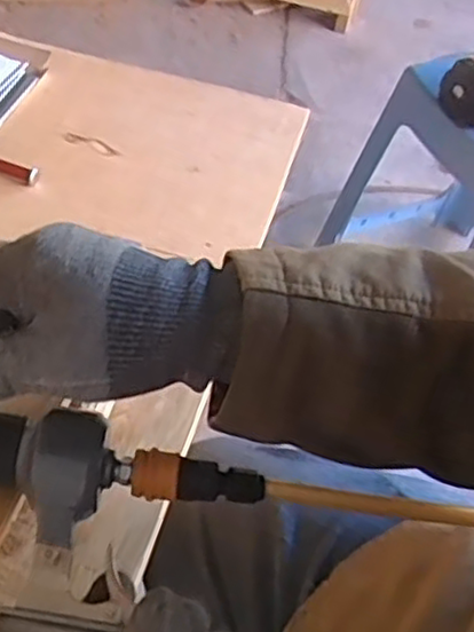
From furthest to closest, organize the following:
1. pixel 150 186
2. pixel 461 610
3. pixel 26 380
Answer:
1. pixel 150 186
2. pixel 461 610
3. pixel 26 380

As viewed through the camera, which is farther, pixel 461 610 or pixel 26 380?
pixel 461 610

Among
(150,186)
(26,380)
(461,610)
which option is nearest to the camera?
(26,380)

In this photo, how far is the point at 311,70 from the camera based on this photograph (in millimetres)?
1904

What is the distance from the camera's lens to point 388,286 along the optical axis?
0.353 m

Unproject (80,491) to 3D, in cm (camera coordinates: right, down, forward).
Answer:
(-7.8, 8.7, 37.3)

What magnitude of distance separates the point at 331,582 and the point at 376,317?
0.292 metres

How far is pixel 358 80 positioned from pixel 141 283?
1706 mm

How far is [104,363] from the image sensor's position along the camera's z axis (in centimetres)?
32.9

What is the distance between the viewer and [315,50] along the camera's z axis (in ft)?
6.397

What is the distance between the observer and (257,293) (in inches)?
13.10

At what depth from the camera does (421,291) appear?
355 millimetres

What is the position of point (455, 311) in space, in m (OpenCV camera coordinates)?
(0.093, -0.002, 0.351)

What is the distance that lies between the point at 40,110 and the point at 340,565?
1.744 ft

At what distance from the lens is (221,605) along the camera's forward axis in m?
0.617

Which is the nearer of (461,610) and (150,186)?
(461,610)

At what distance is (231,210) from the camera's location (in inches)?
29.02

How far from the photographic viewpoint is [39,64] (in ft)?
2.697

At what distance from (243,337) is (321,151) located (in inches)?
56.56

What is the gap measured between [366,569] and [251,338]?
0.285m

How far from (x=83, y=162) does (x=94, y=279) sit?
0.450m

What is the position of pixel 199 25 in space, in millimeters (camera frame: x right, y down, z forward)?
(-100, -746, 1946)
